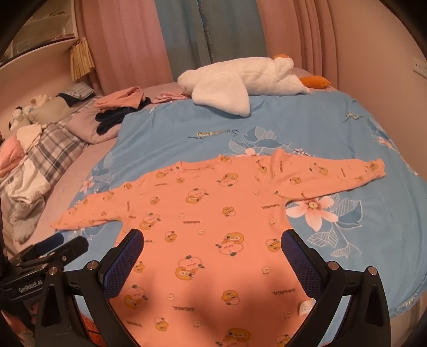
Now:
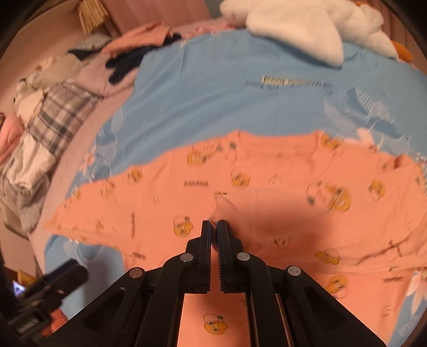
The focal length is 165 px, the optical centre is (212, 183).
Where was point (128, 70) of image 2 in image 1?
[112, 124]
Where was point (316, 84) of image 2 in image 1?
[227, 131]
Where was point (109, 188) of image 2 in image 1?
[109, 195]
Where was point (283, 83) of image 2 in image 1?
[209, 134]
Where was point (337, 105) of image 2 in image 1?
[238, 140]
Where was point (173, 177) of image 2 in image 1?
[149, 183]
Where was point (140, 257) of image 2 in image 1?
[133, 217]
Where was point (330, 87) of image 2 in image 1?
[236, 131]
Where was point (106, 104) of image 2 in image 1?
[94, 149]
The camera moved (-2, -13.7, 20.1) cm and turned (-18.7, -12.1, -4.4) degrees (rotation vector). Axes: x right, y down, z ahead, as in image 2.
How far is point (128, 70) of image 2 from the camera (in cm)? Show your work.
Same point in image 1: (112, 124)
Lens distortion: too large to triangulate
Estimated depth ≈ 47.5 cm
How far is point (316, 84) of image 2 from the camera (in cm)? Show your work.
Same point in image 1: (227, 131)
Lens distortion: too large to triangulate
Estimated depth ≈ 22.6 cm
